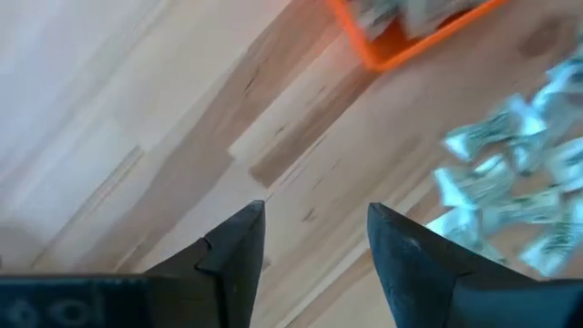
**If the left half of the photo were blacked out, could you still see the part of the orange tray near (385,51)?**
yes

**If the left side of the image is trimmed away right up to the gripper, is the stray packet near (472,188) removed?**
no

**Would cropping away the left half of the photo leave the part of the orange tray near (385,51) in it?**
yes

